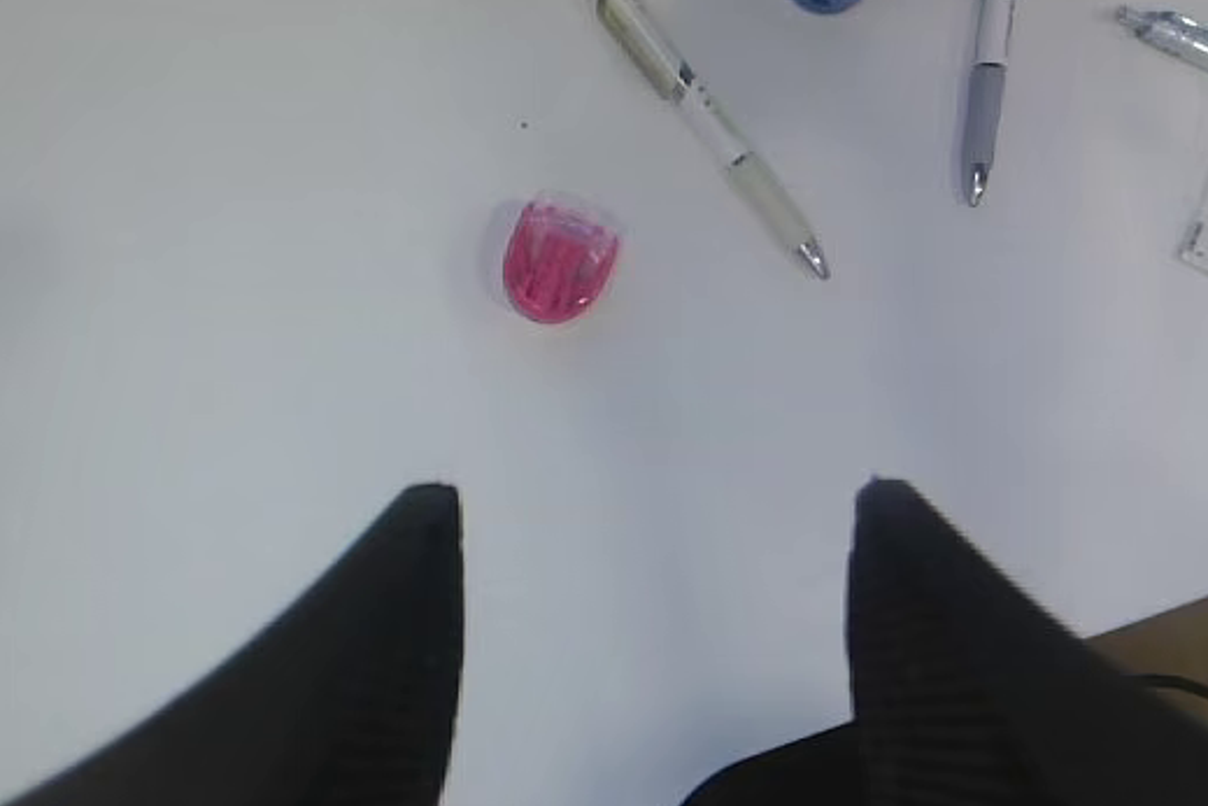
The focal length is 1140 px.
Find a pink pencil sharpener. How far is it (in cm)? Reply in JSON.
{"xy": [559, 259], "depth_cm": 39.8}
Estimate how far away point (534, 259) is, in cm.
39.7
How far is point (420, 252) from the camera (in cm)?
40.6
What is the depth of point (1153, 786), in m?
0.07
